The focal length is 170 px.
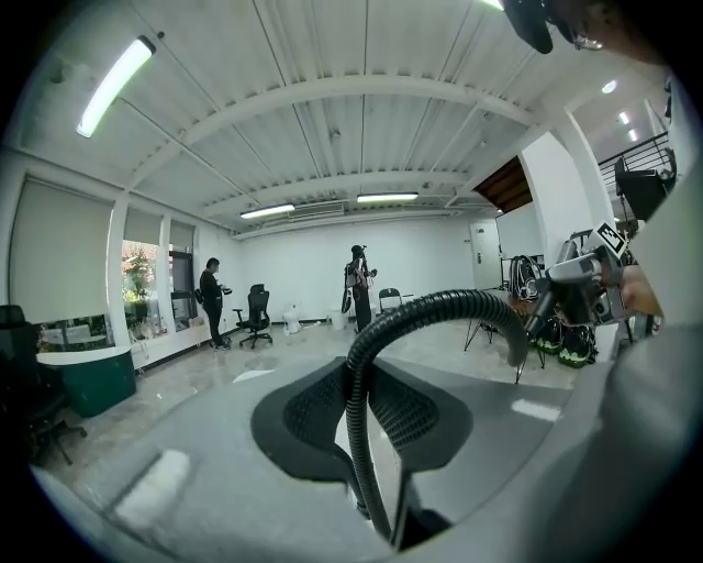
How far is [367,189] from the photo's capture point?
3188mm

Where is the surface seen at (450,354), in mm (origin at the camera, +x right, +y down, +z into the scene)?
(1264, 1003, 1818)

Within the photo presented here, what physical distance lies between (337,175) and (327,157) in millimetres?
503

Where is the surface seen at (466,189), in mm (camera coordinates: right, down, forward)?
(2310, -1760, 2731)

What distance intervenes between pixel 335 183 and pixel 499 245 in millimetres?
3437

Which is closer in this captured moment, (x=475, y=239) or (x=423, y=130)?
(x=423, y=130)

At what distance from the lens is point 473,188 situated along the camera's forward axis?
2.757 m

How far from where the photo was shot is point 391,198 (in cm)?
291.4

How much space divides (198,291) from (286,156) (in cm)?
278.5

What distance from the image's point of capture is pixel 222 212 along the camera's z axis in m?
2.698

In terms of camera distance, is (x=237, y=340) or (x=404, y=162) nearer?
(x=404, y=162)

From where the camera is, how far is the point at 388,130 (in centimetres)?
163.0

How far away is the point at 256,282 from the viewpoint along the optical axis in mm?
4064

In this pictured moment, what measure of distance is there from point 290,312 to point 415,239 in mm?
3571

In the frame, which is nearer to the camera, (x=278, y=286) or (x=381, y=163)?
(x=381, y=163)

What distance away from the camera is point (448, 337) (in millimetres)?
2347

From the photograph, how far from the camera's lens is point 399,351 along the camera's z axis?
218.2 centimetres

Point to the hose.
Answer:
(355,440)
